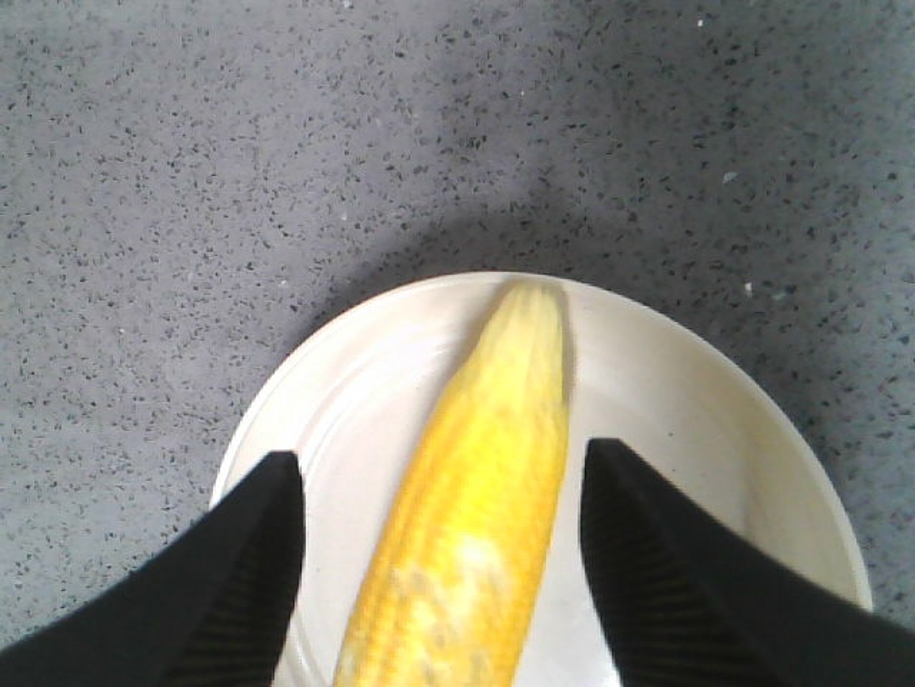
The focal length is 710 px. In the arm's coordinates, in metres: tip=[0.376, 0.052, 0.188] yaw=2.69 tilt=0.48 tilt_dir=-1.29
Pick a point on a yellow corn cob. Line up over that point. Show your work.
Yellow corn cob: at (439, 619)
Going straight down, the gripper lands at: (524, 418)
Offset right in the image ≈ -0.016 m
Offset up in the image ≈ -0.047 m
Image right, in the arm's axes = (cos(yaw), sin(yaw)) = (cos(2.69), sin(2.69)) = (-0.900, 0.436)
Image up, in the arm's axes = (-sin(yaw), cos(yaw)) = (-0.436, -0.900)
Move = offset right × image right + offset up × image up = -0.016 × (-0.900, 0.436) + (-0.047) × (-0.436, -0.900) = (0.035, 0.035) m
Goal = tip + move = (0.376, 0.052) + (0.035, 0.035) = (0.411, 0.087) m
Distance to move = √(0.035² + 0.035²) = 0.049 m
Lined up already (within 0.02 m)? 0.049 ≥ 0.02, so no
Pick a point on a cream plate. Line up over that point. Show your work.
Cream plate: at (350, 400)
Going straight down, the gripper lands at: (524, 418)
Offset right in the image ≈ -0.060 m
Offset up in the image ≈ -0.002 m
Image right, in the arm's axes = (cos(yaw), sin(yaw)) = (cos(2.69), sin(2.69)) = (-0.900, 0.436)
Image up, in the arm's axes = (-sin(yaw), cos(yaw)) = (-0.436, -0.900)
Move = offset right × image right + offset up × image up = -0.060 × (-0.900, 0.436) + (-0.002) × (-0.436, -0.900) = (0.055, -0.024) m
Goal = tip + move = (0.376, 0.052) + (0.055, -0.024) = (0.431, 0.028) m
Distance to move = √(0.055² + (-0.024)²) = 0.060 m
Lined up already (within 0.02 m)? 0.060 ≥ 0.02, so no
